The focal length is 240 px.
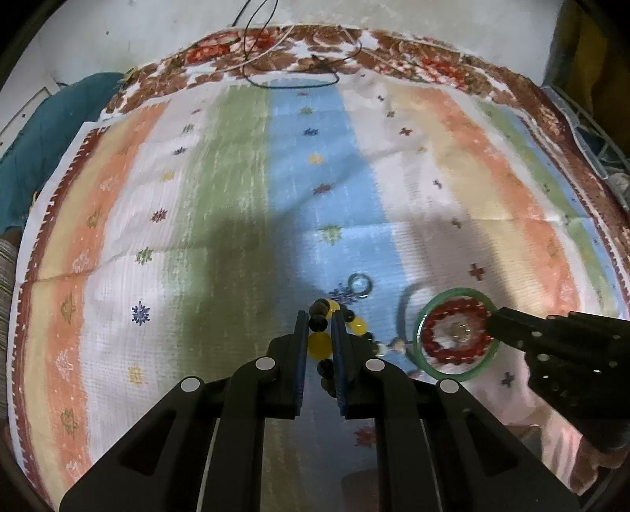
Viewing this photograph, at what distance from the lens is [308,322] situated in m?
0.12

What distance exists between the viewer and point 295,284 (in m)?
0.20

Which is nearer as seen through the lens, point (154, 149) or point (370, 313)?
point (370, 313)

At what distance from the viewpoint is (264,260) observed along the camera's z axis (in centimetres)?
21.0

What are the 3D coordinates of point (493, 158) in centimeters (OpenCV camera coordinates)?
(30.3, -17.6, 31.5)

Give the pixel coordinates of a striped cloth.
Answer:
(221,204)

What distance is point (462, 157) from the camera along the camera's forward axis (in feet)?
0.99

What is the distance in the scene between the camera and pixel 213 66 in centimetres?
42.4

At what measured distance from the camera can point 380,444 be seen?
0.05 meters

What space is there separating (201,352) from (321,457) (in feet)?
0.41

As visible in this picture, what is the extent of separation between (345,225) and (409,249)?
0.215 feet

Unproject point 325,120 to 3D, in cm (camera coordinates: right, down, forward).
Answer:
(1.0, -20.5, 31.5)

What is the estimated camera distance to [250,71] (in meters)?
0.42

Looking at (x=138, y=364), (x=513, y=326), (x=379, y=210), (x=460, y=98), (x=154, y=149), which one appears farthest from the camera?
(x=460, y=98)

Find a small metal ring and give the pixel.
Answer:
(361, 284)

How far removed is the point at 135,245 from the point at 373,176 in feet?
0.91

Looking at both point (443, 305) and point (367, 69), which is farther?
point (367, 69)

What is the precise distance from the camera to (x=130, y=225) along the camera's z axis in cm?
21.9

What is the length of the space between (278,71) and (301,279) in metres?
0.50
